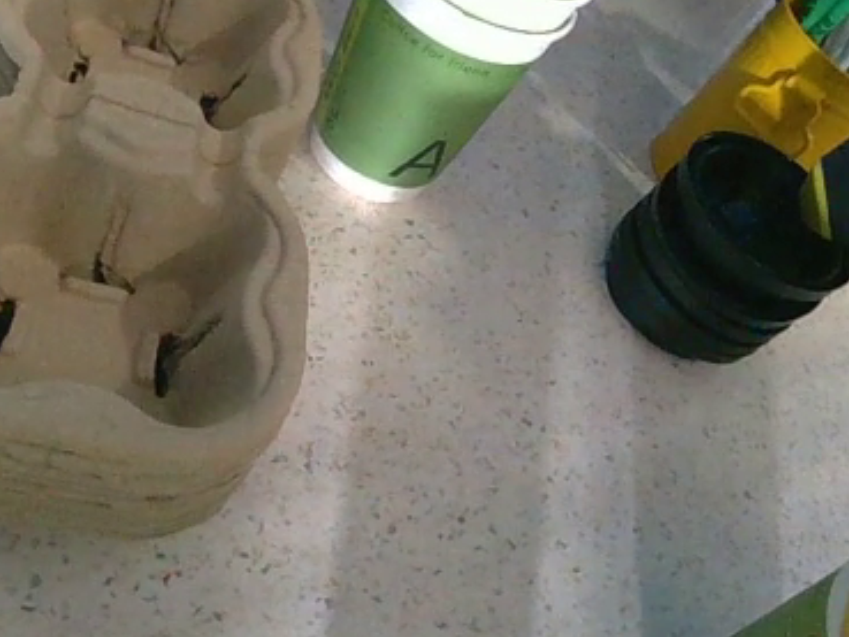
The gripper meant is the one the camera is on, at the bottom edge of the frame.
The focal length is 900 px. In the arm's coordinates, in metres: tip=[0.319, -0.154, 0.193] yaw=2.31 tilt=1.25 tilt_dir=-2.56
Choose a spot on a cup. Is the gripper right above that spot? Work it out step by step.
Cup: pixel (422, 70)
Where the gripper would land: below the image
Error right in the image ~ 0.054 m
Error up in the image ~ 0.255 m
Image right, in the arm's axes = (cos(yaw), sin(yaw)) = (cos(2.31), sin(2.31)) = (-0.674, 0.739)
Image up, in the arm's axes = (-sin(yaw), cos(yaw)) = (-0.739, -0.674)
Move = error right * image right + error up * image up = 0.054 * (-0.674, 0.739) + 0.255 * (-0.739, -0.674) = (-0.225, -0.132) m
Target = tip + move = (0.319, -0.154) + (-0.225, -0.132) = (0.094, -0.286) m
Length of the move = sqrt((-0.225)**2 + (-0.132)**2) = 0.261 m
Lined up (within 0.02 m)? 0.261 >= 0.02, so no
